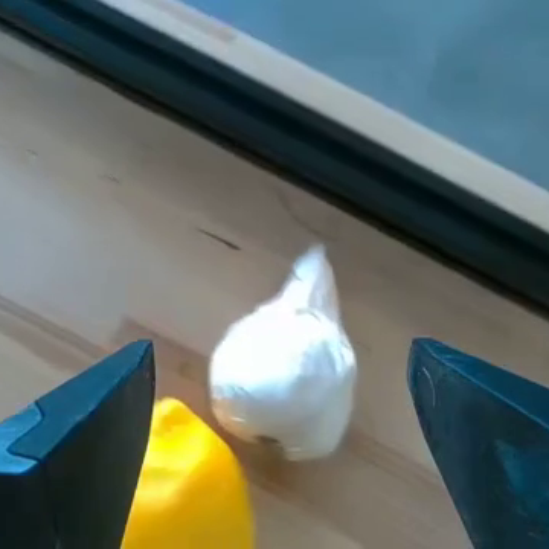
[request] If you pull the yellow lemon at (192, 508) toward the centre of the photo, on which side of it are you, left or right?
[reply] right
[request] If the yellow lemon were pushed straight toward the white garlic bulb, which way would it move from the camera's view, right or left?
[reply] right
